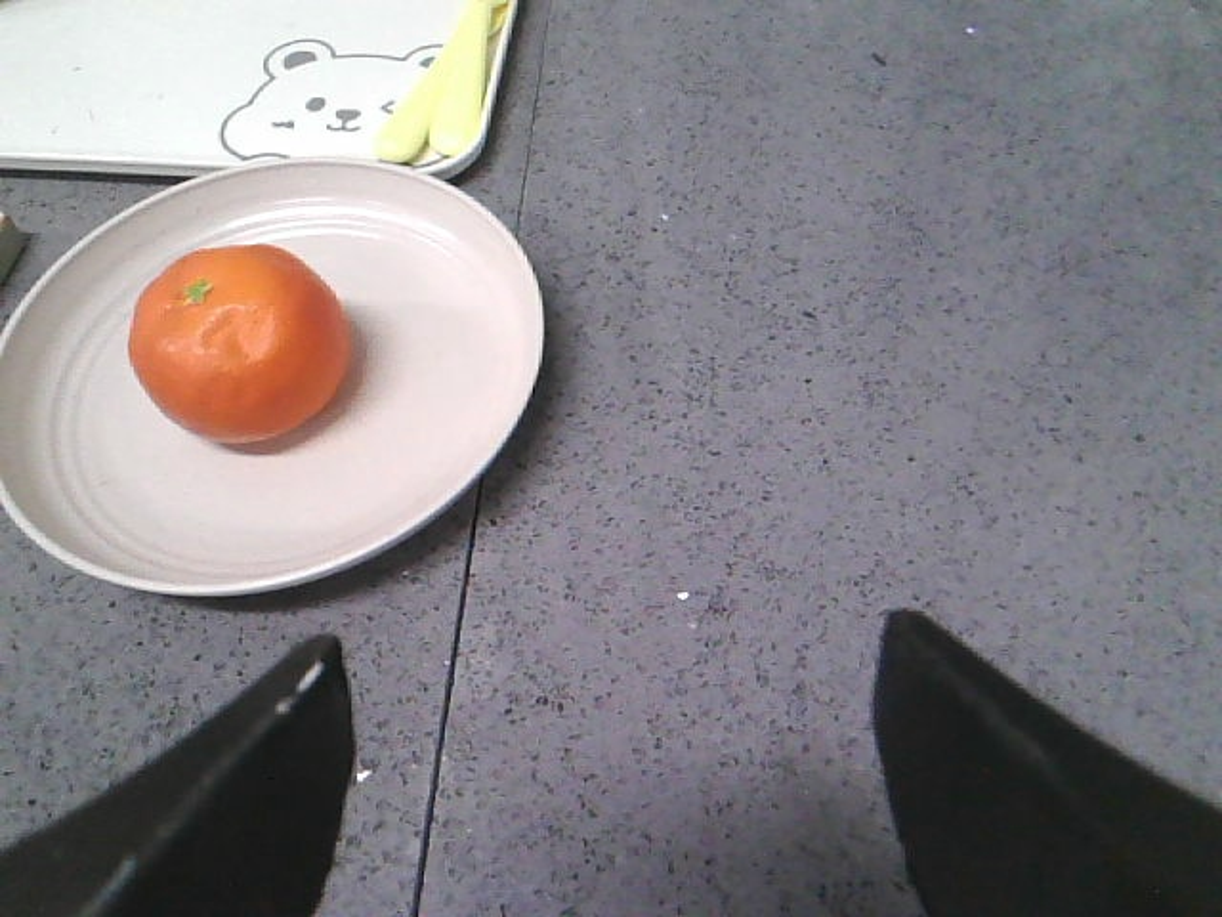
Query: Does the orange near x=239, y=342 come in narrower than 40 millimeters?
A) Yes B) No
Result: B)
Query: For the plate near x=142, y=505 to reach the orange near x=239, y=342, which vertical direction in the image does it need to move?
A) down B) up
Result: B)
